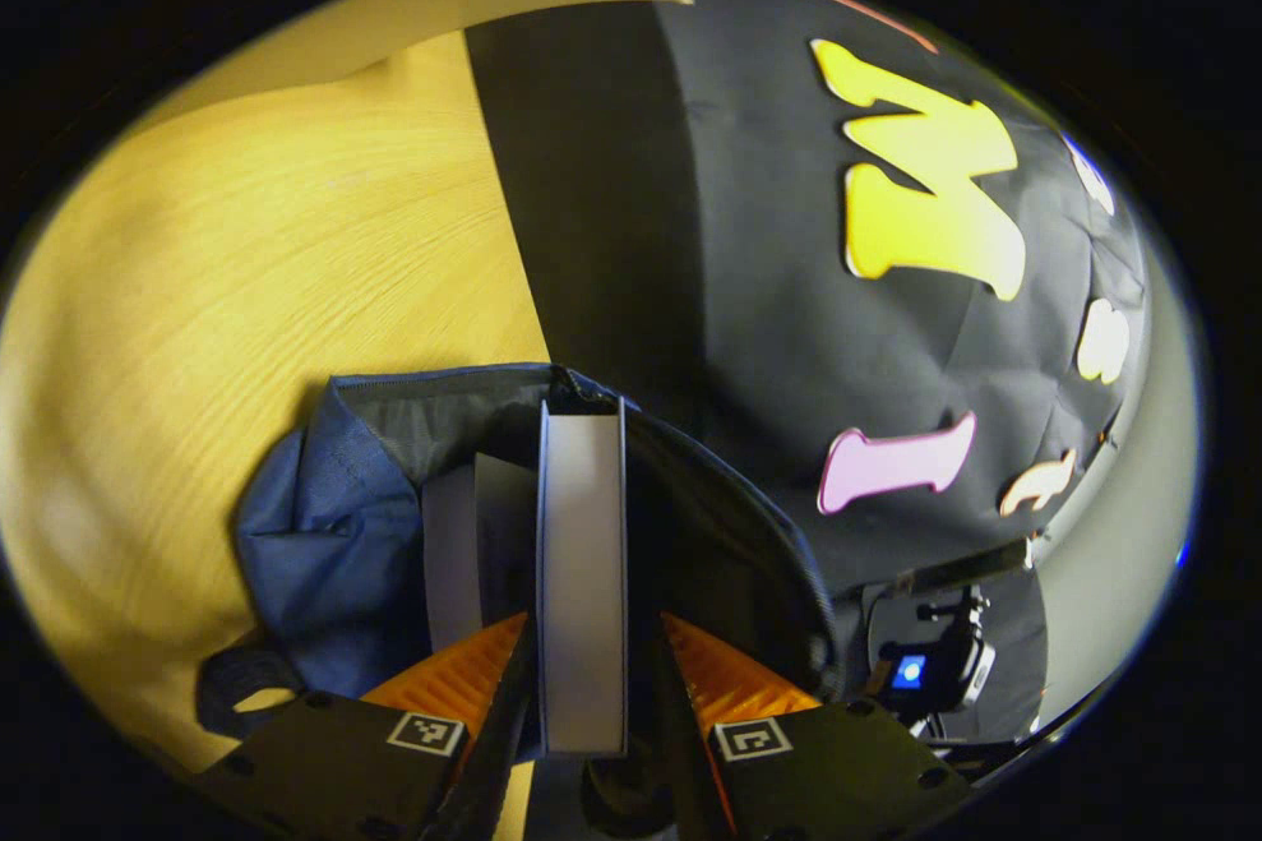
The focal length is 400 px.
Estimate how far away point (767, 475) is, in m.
0.56
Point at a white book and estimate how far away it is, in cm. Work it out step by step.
Position in the image: (579, 457)
Edge pixels: (537, 579), (624, 578)
Apparent span = sqrt((624 - 537)^2 + (579 - 578)^2) = 87 px
Actual span: about 3.0 cm
Distance from the camera = focal length * actual span / apparent span = 400 * 3.0 / 87 = 13.8 cm
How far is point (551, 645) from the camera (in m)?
0.12
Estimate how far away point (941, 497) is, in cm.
56.5
